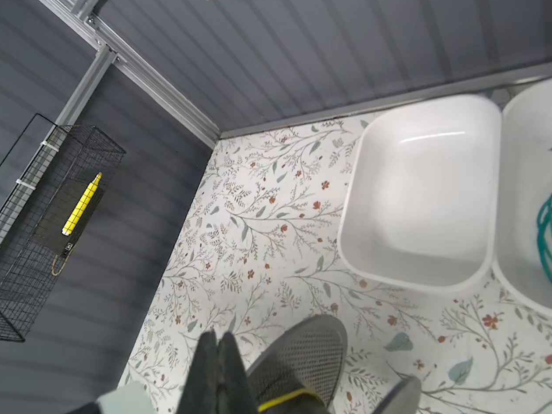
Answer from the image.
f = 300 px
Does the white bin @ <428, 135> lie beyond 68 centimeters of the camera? no
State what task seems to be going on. The gripper appears to be over a patterned work surface with white bins, perhaps to sort or move items, but the exact task isn't clear.
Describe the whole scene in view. A surface with a floral and leafy pattern sits against grey ribbed panels, with white plastic bins on the right, one holding a teal-green cord-like item. A black wire basket hangs on the left panel with a black and yellow object in or against it. Dark grey gripper parts, one with a bit of yellow, show at the bottom edge.
